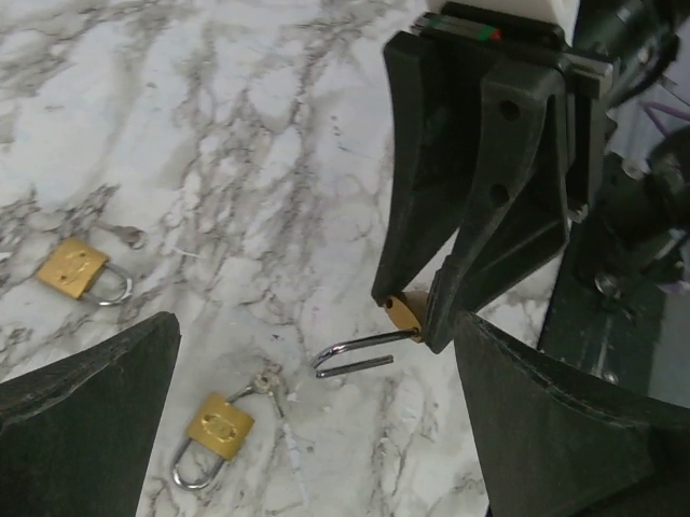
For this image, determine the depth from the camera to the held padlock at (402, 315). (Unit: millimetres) 224 mm
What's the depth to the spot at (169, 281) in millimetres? 343 mm
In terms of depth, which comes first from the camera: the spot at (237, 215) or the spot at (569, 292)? the spot at (237, 215)
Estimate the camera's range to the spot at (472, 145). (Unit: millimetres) 205 mm
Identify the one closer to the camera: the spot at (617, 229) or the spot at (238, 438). the spot at (238, 438)
